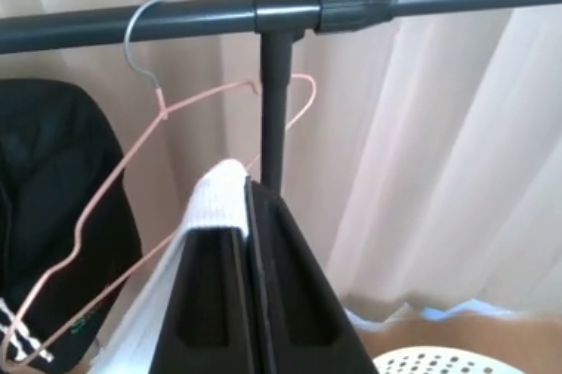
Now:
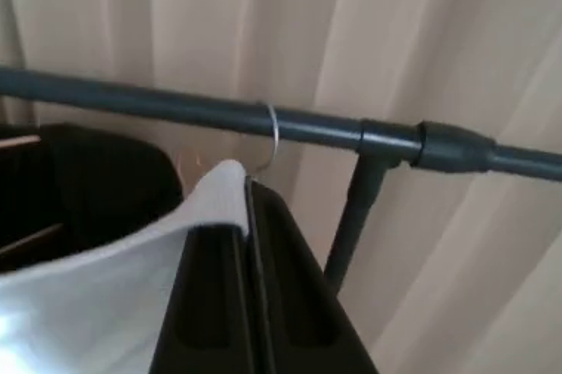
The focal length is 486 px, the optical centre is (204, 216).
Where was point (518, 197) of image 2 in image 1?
[447, 43]
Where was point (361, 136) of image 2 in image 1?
[255, 14]
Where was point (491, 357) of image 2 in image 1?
[453, 207]
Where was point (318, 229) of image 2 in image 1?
[260, 127]
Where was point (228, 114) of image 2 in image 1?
[106, 24]
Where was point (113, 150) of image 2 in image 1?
[16, 97]
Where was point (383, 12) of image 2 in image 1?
out of view
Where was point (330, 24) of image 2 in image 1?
out of view
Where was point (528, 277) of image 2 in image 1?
[472, 121]
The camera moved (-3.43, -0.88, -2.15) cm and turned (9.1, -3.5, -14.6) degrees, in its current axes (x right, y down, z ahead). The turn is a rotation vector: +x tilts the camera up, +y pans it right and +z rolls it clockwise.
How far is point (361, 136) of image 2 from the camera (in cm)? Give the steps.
Same point in image 1: (255, 14)
Lens distortion: small
With the camera's turn undone = (255, 14) rotated by (-9.1, 3.5, 14.6) degrees = (320, 119)
Disparity in x = 320 - 361 = -41 px
Pixels from centre = 320 - 204 = 116 px
Depth = (focal length * move right - pixels from centre * move ahead) / disparity = (486 * (-3.43) - 116 * (-2.15)) / (-41) = (-1666.98 - (-249.4)) / (-41) = -1417.58 / (-41) = 34.6 cm
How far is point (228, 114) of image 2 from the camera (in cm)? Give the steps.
Same point in image 1: (106, 24)
Lens distortion: small
With the camera's turn undone = (106, 24) rotated by (-9.1, 3.5, 14.6) degrees = (179, 96)
Disparity in x = 179 - 228 = -49 px
Pixels from centre = 179 - 204 = -25 px
Depth = (focal length * move right - pixels from centre * move ahead) / disparity = (486 * (-3.43) - (-25) * (-2.15)) / (-49) = (-1666.98 - 53.75) / (-49) = -1720.73 / (-49) = 35.1 cm
